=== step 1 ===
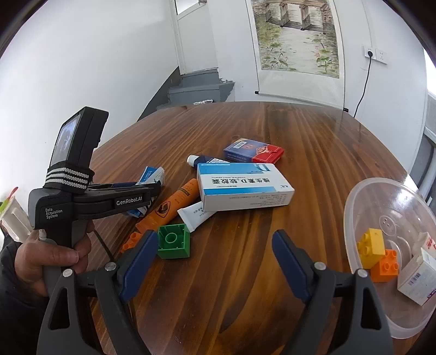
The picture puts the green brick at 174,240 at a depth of 167 millimetres.
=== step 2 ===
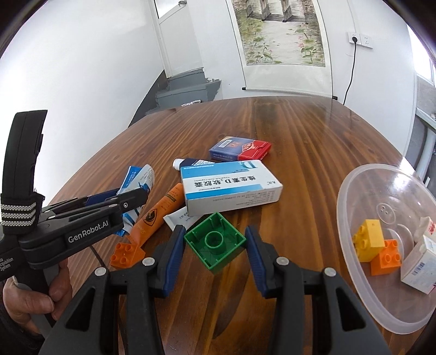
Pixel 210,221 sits 116 millimetres from the camera.
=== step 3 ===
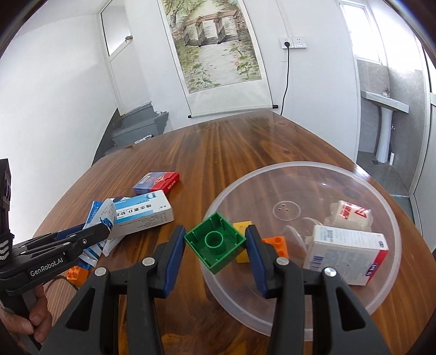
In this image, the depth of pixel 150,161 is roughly 483 millimetres.
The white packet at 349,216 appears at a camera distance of 124 millimetres.
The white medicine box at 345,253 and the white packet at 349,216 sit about 50 millimetres from each other.
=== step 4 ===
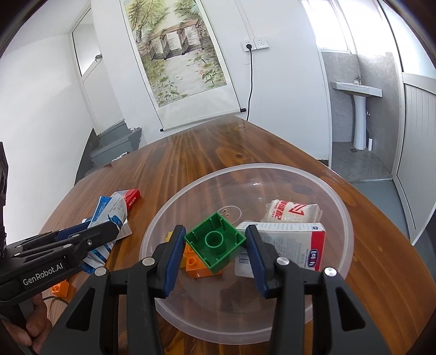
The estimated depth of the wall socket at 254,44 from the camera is 769 millimetres.
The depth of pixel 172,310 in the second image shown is 118 millimetres.
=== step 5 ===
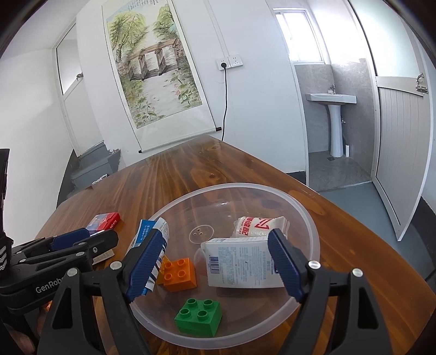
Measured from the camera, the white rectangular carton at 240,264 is 134 millimetres away.
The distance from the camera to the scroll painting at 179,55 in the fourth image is 965 millimetres.
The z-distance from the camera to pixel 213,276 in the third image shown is 121 millimetres.
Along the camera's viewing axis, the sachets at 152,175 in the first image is 242 millimetres out.
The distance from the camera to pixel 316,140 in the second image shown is 282 millimetres.
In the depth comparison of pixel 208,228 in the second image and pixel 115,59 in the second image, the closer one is pixel 208,228 in the second image.
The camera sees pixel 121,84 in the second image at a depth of 1388 millimetres.
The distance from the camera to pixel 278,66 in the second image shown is 932 millimetres.
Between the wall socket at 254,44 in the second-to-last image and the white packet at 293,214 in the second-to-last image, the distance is 1145 millimetres.
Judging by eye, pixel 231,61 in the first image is 1231 millimetres from the camera.
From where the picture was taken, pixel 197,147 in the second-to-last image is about 495 millimetres away.
